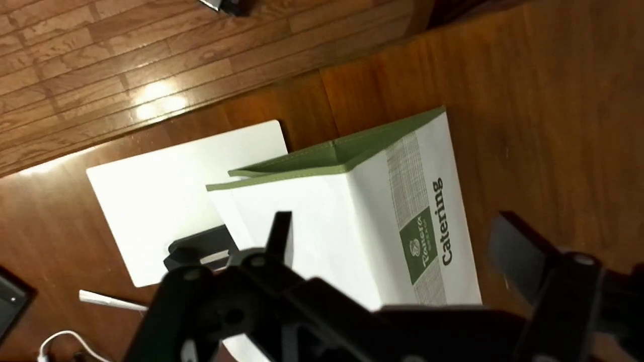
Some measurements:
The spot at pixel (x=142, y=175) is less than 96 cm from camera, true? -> Yes.
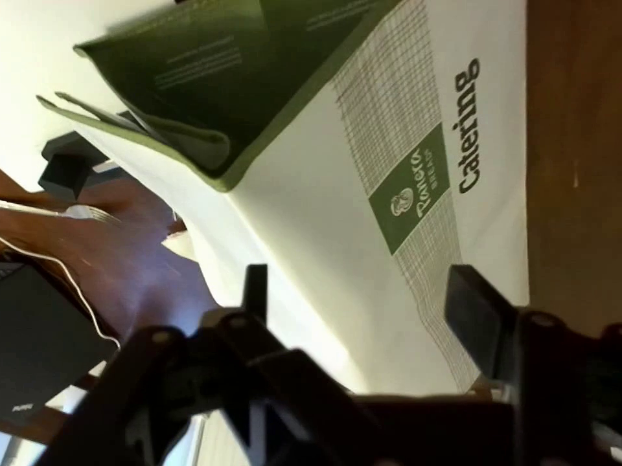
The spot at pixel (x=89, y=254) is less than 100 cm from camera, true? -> Yes.
